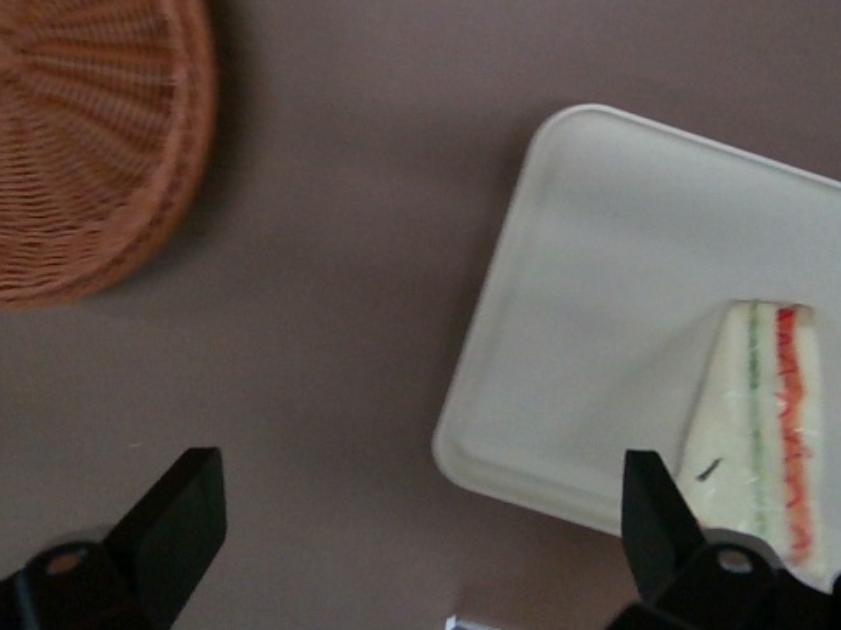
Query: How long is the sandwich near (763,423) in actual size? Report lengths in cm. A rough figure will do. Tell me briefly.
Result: Roughly 13 centimeters at its longest.
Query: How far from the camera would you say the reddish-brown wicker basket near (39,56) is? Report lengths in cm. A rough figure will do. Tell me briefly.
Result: It's about 38 centimeters away.
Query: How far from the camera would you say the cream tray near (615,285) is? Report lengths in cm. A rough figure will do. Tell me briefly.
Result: 41 centimeters.
